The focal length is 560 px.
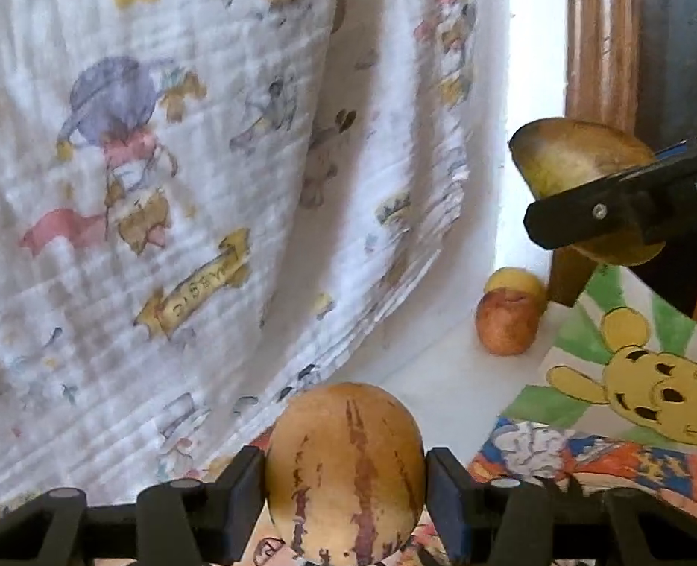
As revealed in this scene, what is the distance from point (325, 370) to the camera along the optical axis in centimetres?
37.6

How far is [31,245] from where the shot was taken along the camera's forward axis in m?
0.190

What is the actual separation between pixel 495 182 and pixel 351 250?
284mm

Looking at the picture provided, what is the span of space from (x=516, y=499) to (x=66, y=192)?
19.3 cm

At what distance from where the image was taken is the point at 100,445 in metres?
0.236

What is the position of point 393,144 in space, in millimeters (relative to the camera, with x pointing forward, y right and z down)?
(371, 31, -96)

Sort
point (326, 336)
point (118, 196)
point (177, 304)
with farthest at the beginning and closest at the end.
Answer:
point (326, 336)
point (177, 304)
point (118, 196)

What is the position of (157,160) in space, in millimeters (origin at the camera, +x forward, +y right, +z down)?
(228, -83, -55)

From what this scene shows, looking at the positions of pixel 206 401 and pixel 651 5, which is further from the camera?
pixel 651 5

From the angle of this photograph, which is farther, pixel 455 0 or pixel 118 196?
pixel 455 0

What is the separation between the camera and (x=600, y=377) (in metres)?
0.481

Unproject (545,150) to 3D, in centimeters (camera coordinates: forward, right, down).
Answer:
(19.5, 7.4, -5.1)

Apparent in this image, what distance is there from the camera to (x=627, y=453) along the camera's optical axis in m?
0.359

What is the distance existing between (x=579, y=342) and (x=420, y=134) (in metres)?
0.274

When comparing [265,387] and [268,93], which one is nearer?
[268,93]

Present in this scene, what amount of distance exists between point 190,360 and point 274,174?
0.104 meters

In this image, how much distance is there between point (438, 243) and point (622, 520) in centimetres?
39.8

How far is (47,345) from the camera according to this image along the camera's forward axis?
0.204 m

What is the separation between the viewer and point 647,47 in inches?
23.63

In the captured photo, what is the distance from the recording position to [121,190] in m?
0.217

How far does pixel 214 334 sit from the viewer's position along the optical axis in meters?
0.278

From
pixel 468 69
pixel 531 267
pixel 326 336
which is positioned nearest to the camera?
pixel 326 336

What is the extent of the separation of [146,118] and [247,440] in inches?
8.20
